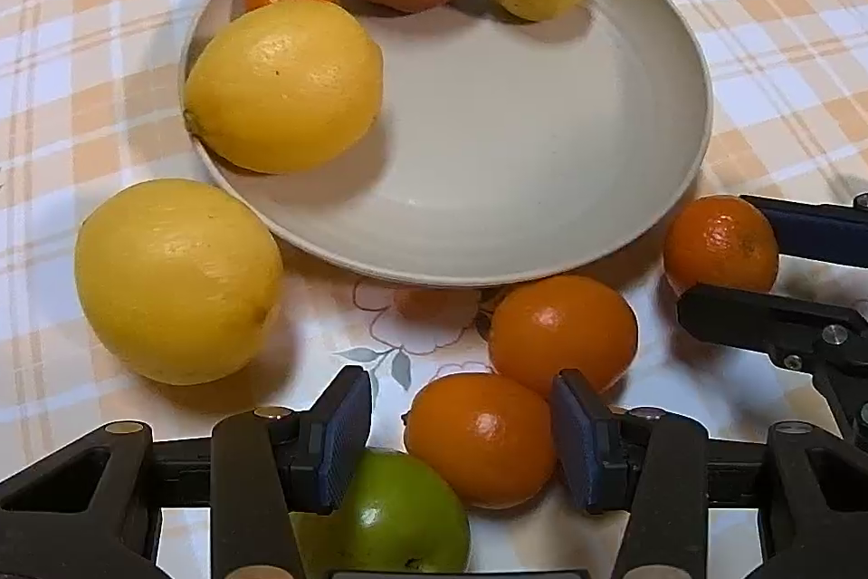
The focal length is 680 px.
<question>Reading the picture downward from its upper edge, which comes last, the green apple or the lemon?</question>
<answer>The green apple.</answer>
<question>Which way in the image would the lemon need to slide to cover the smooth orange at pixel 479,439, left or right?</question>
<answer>Right.</answer>
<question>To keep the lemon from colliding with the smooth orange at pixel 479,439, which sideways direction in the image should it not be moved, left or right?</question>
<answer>Right.</answer>
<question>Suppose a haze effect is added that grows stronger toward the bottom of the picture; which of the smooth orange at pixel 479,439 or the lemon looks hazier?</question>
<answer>The smooth orange.</answer>
